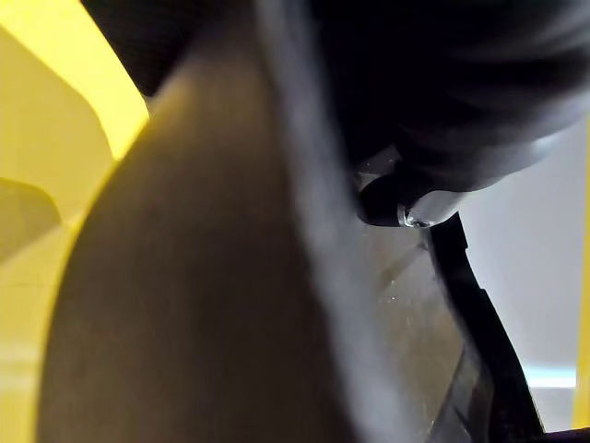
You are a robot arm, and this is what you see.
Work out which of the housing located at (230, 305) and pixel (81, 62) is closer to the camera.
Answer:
The housing located at (230, 305) is closest.
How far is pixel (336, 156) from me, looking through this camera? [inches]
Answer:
I'd say 3.1 in.
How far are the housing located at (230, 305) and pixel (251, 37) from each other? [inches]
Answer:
Best guess: 2.7 in.
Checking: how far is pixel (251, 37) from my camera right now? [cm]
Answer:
7.2 cm from the camera.
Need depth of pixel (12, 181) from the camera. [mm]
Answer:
About 101 mm.
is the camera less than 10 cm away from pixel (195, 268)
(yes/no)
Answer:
Yes.
